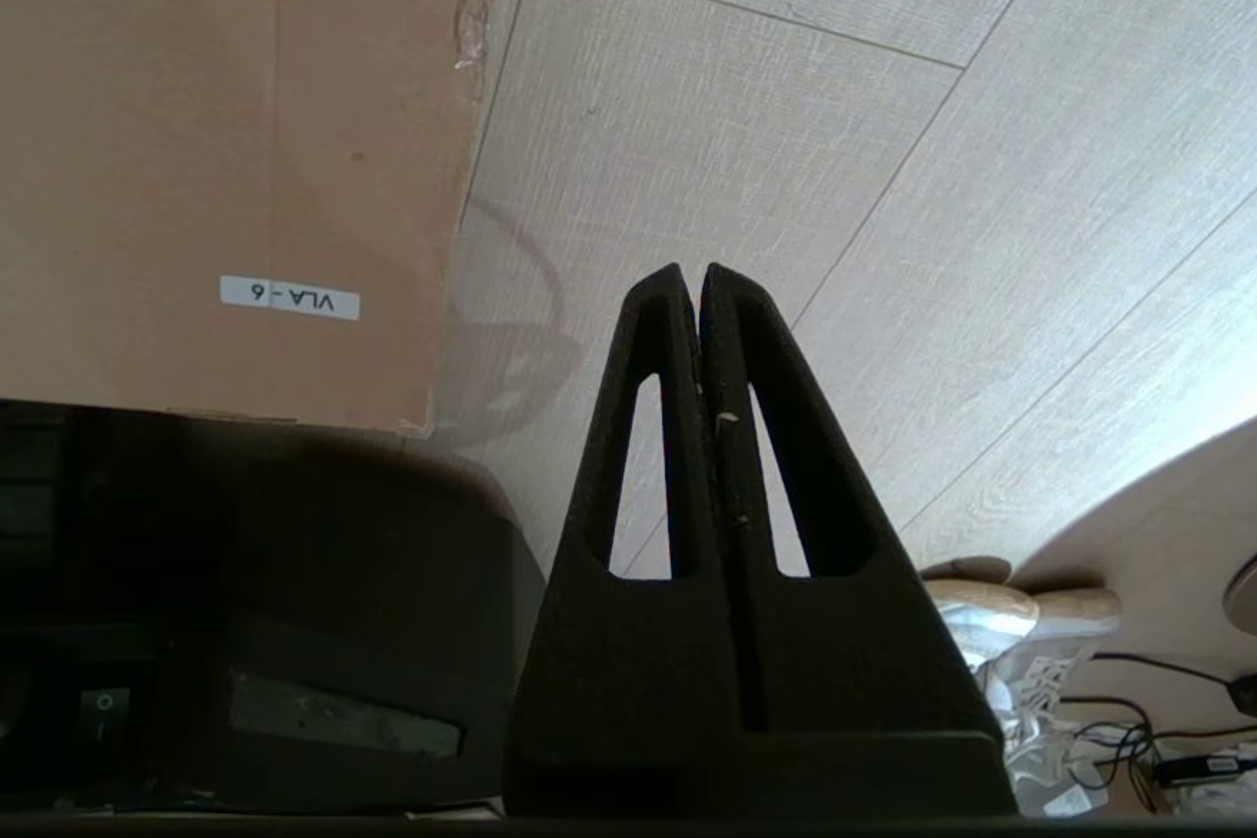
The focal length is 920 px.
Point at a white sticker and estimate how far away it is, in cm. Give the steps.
Pixel: (255, 292)
Edge pixels: (221, 288), (359, 306)
Apparent span = sqrt((359 - 221)^2 + (306 - 288)^2) = 139 px
Real span: about 4.1 cm
Depth = focal length * real span / apparent span = 920 * 4.1 / 139 = 27.1 cm
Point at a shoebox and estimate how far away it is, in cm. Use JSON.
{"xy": [90, 32], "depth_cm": 22.0}
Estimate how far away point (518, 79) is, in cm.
40.7
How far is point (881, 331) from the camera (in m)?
0.558
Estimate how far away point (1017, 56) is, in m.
0.415
